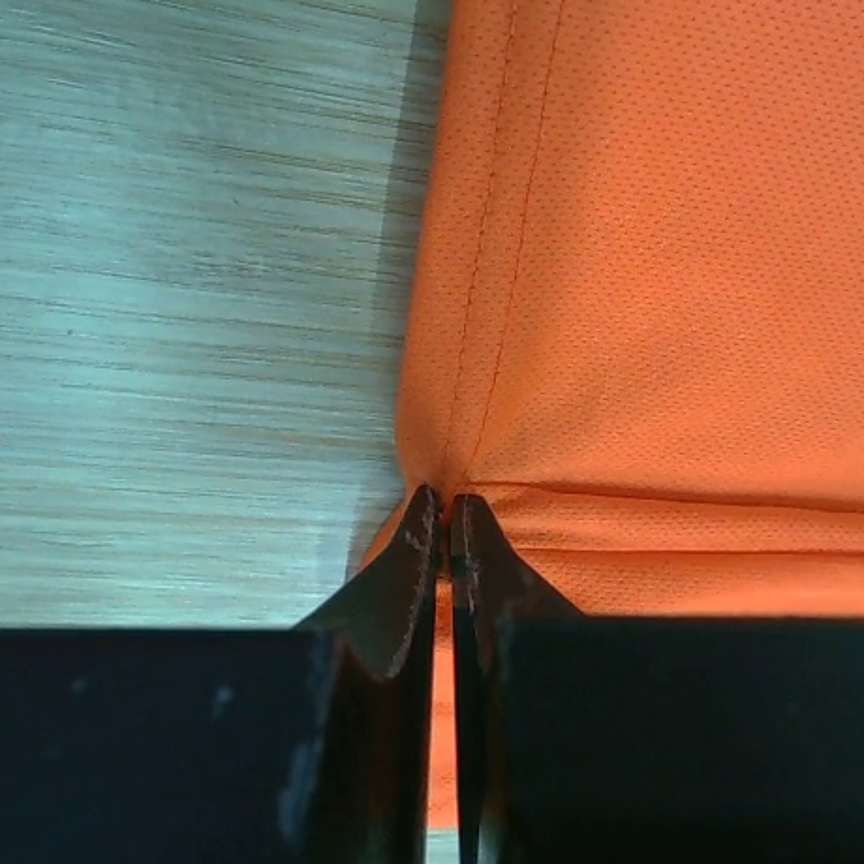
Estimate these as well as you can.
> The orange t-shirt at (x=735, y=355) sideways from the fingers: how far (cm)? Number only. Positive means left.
-5.6
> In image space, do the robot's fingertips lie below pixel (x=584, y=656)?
no
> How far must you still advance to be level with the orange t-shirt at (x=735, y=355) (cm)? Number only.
2.0
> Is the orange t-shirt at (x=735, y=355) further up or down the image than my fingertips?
up
